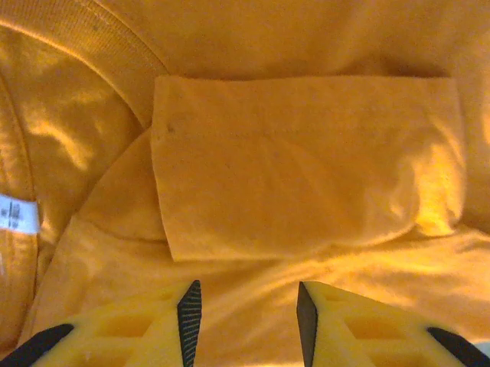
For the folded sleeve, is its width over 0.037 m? yes
